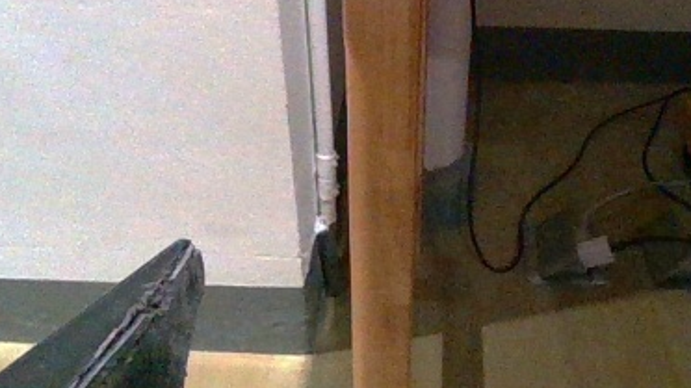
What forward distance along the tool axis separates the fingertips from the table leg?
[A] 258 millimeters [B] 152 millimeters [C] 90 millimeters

A

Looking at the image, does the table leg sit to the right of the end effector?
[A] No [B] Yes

A

